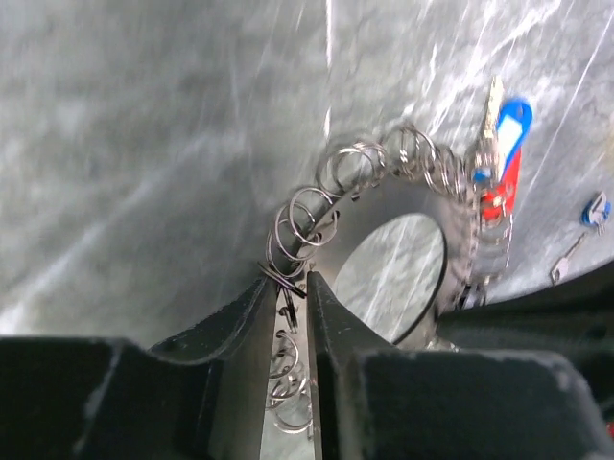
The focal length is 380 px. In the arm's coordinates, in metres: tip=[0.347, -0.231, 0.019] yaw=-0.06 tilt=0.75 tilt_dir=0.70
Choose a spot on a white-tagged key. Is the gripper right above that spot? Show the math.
White-tagged key: pixel (559, 270)
Where the gripper would land: (282, 269)
Gap right in the picture: about 0.268 m
Gap up in the picture: about -0.075 m
Picture right, in the arm's axes = (cos(yaw), sin(yaw)) = (cos(-0.06), sin(-0.06)) = (0.998, -0.060)
Picture up, in the arm's axes = (-sin(yaw), cos(yaw)) = (0.060, 0.998)
Move = gap right * picture right + gap up * picture up = 0.268 * (0.998, -0.060) + (-0.075) * (0.060, 0.998) = (0.263, -0.091) m
Goal = tip + move = (0.347, -0.231) + (0.263, -0.091) = (0.610, -0.322) m
Length of the move = sqrt(0.263^2 + (-0.091)^2) = 0.278 m
Lined up (within 0.02 m)? 0.278 >= 0.02, so no
